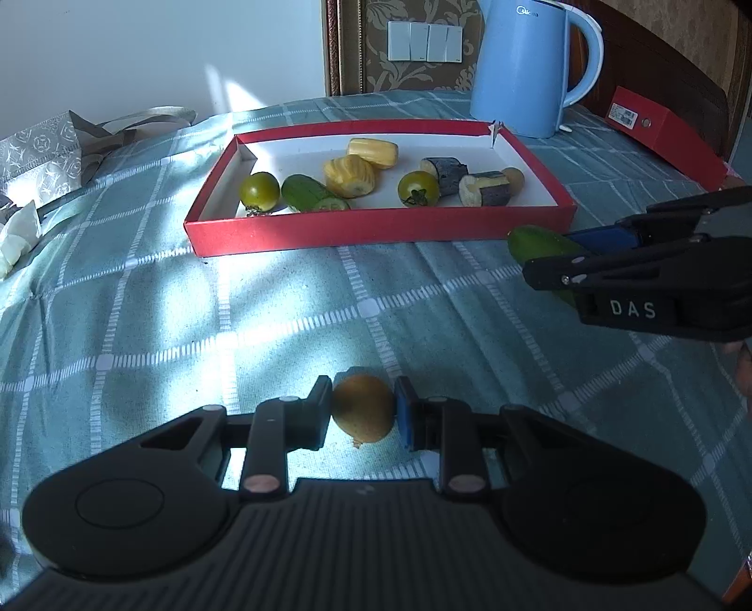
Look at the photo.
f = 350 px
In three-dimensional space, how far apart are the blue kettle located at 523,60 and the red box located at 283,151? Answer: The estimated distance from the red box located at 283,151 to the blue kettle located at 523,60 is 370 millimeters.
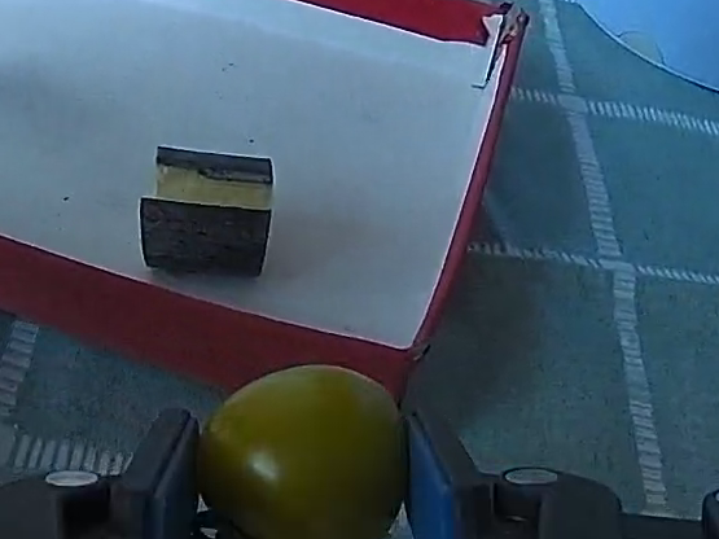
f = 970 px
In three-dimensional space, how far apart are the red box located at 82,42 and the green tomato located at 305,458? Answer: The estimated distance from the green tomato located at 305,458 to the red box located at 82,42 is 276 millimeters.
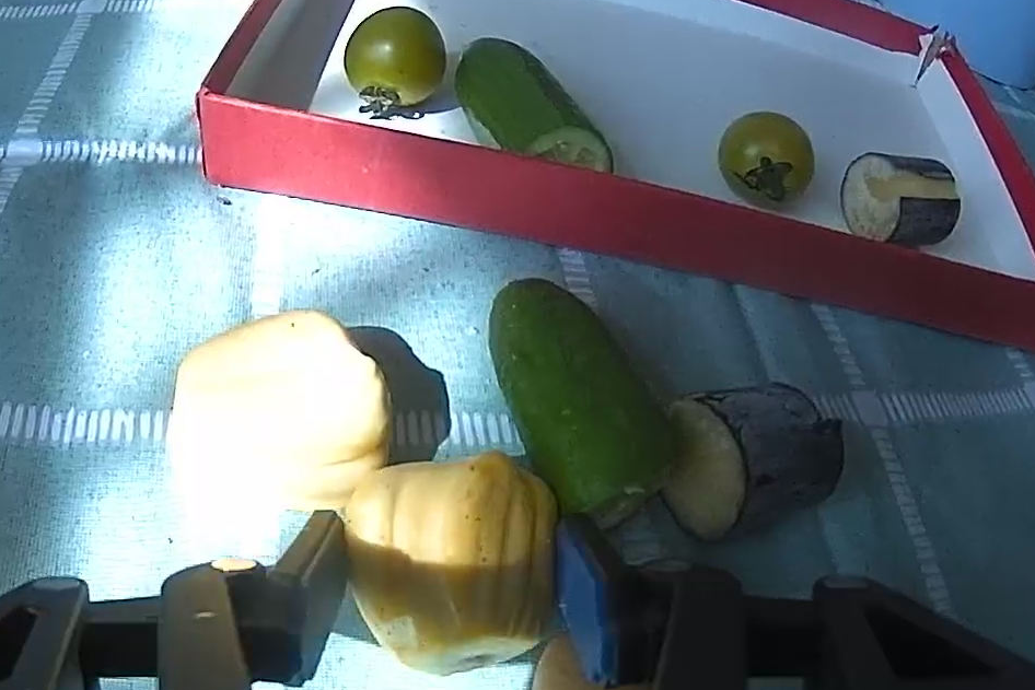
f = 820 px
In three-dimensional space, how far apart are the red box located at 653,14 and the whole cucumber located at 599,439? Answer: The estimated distance from the whole cucumber located at 599,439 to the red box located at 653,14 is 266 millimeters.
